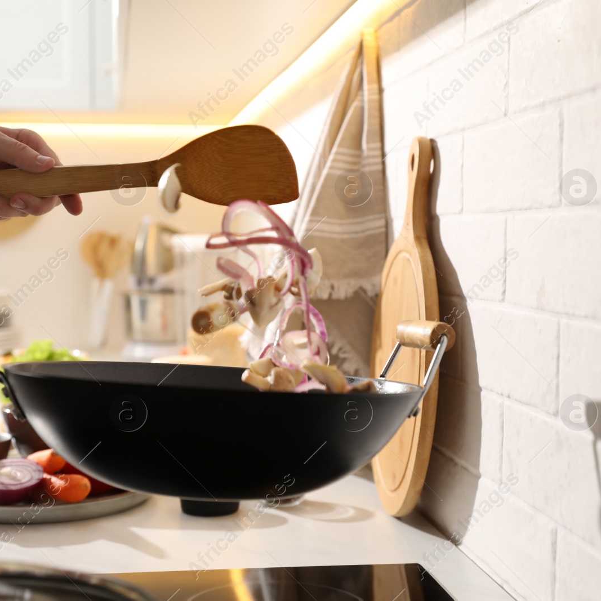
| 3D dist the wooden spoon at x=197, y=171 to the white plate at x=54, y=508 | 41.4 cm |
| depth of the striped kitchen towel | 121.2 cm |
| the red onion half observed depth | 113.0 cm |
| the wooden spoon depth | 89.9 cm |
